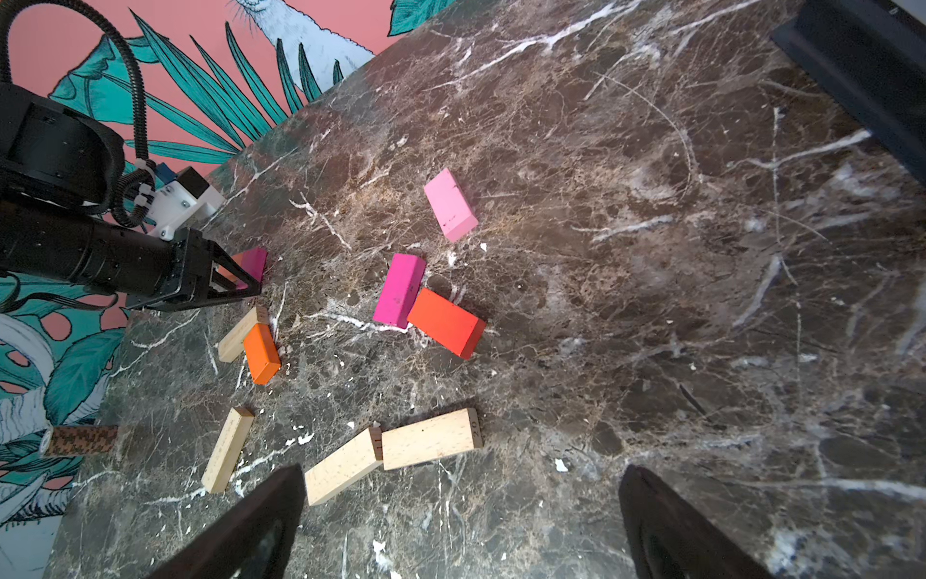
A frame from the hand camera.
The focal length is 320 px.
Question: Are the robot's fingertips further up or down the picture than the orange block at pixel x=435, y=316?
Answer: Down

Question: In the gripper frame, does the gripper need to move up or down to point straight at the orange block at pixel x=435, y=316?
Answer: Down

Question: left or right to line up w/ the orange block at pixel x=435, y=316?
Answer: Left

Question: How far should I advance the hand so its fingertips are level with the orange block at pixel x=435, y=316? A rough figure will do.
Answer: 158 mm

